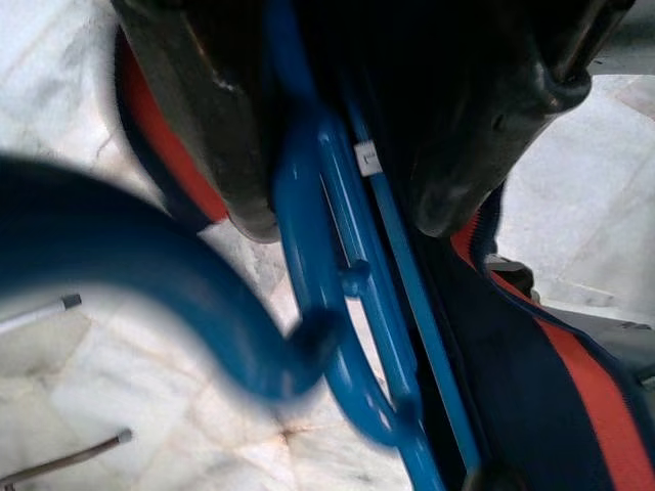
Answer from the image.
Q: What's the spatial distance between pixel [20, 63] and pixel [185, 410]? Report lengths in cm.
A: 79.7 cm.
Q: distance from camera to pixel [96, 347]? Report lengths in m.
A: 0.914 m.
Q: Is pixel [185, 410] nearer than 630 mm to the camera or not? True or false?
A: False.
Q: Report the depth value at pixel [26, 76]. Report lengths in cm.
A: 79.4 cm.
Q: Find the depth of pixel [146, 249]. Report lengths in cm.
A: 7.8 cm.
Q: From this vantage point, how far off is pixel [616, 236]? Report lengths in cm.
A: 78.5 cm.
